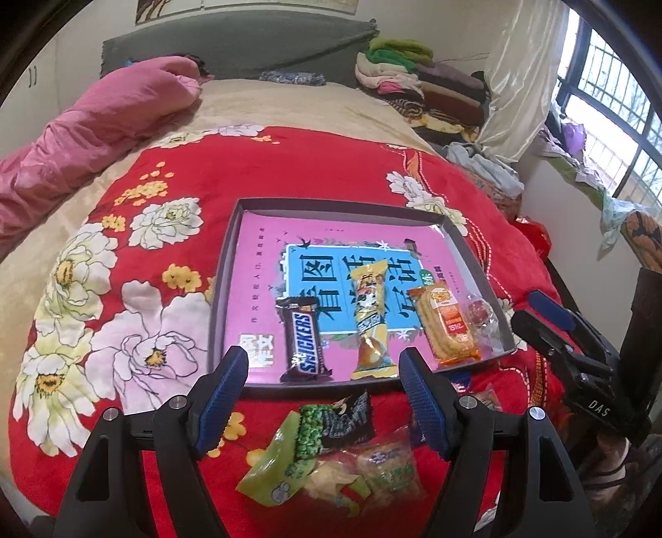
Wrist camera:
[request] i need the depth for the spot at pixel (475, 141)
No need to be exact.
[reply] around 132 cm
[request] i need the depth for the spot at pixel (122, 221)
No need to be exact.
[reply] around 26 cm
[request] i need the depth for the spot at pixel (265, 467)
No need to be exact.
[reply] around 14 cm
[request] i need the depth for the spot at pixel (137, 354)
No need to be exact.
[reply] around 18 cm
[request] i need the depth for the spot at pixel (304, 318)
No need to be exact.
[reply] around 22 cm
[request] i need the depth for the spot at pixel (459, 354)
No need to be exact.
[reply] around 21 cm
